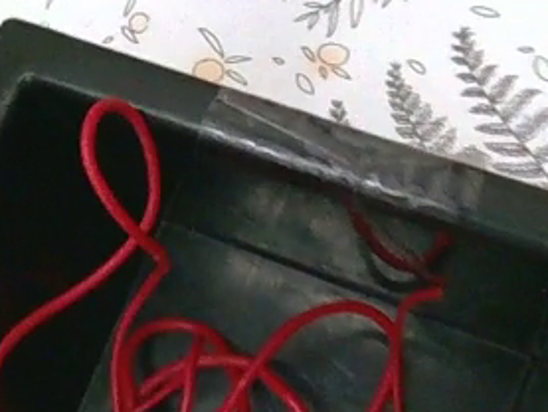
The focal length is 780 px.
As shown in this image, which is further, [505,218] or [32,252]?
[32,252]

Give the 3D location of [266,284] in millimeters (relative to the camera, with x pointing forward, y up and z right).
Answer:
(191, -20, -2)

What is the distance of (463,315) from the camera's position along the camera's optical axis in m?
0.179

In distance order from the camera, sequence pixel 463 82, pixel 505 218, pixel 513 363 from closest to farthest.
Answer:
pixel 505 218, pixel 513 363, pixel 463 82

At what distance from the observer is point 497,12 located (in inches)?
8.21

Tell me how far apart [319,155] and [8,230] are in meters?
0.061

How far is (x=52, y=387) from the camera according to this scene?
6.90 inches

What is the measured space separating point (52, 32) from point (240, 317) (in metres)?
0.085

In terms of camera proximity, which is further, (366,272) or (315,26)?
(315,26)

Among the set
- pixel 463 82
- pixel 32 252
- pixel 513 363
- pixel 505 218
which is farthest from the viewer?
pixel 463 82

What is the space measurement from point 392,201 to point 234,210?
0.079 m

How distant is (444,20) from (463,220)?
11.1cm

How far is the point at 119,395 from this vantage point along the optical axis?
18.2 centimetres

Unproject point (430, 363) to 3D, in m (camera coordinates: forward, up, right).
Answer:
(0.179, -0.037, 0.037)

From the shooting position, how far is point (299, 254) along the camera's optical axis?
0.621 ft

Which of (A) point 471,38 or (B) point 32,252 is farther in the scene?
(A) point 471,38

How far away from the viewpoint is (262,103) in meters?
0.124

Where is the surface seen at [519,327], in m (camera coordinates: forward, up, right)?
(0.173, -0.028, 0.055)

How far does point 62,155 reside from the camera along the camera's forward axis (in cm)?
14.7

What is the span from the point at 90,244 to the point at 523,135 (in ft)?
0.359

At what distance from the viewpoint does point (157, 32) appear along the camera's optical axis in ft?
0.731

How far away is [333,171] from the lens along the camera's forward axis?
11.8 cm

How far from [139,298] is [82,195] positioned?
41 mm
